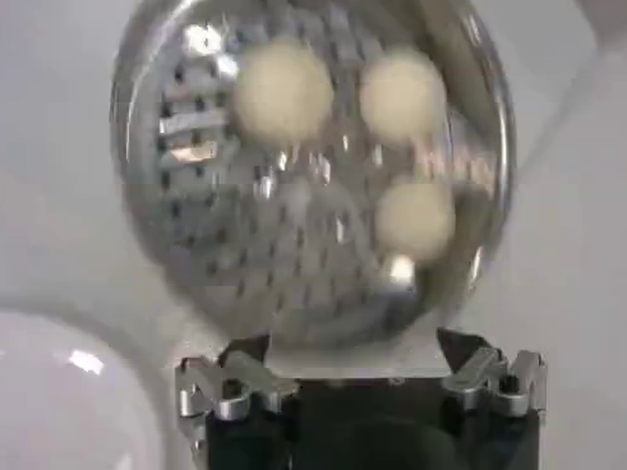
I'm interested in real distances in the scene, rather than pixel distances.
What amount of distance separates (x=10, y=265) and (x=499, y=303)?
57.2 cm

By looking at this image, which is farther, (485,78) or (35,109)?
(35,109)

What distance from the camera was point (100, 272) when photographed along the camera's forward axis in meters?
0.420

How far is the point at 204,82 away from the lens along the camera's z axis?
30.7 cm

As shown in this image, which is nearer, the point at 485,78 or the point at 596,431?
the point at 485,78

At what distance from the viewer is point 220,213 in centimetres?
31.6

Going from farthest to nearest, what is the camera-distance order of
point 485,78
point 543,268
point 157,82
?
point 543,268
point 485,78
point 157,82

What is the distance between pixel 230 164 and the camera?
0.317 m

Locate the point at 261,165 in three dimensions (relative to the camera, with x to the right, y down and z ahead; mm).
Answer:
(-40, -54, 326)

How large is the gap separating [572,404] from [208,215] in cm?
66.8

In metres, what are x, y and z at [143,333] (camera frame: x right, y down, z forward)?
(-0.174, 0.102, 0.436)

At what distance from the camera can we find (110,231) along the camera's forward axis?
42.2cm

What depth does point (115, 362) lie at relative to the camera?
0.400 metres

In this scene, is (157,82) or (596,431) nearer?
(157,82)

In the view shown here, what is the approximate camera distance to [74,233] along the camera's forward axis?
1.348 ft

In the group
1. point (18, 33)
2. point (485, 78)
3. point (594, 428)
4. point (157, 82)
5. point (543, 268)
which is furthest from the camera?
point (594, 428)

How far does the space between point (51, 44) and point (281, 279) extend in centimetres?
31.1

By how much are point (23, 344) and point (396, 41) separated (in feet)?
1.405

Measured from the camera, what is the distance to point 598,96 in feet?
2.018

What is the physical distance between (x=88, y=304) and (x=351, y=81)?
0.327 metres

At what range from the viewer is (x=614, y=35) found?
67.0cm

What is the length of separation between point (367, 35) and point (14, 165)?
338 millimetres

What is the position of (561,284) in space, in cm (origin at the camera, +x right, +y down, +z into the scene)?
(37.5, 7.4, 60.4)
